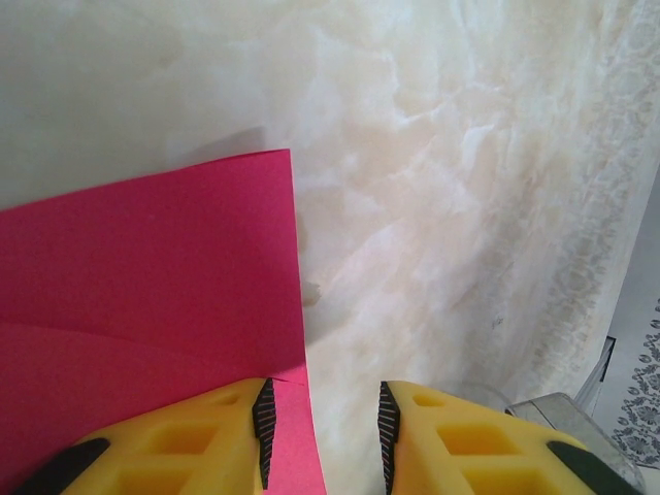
Give the end-effector-frame move to the paper seen at 150,289, all three parts. (in m) Use a full sentence. Answer: The gripper-frame move from the fingertips to the paper seen at 150,289 is 0.030 metres left, 0.037 metres up and 0.012 metres back.
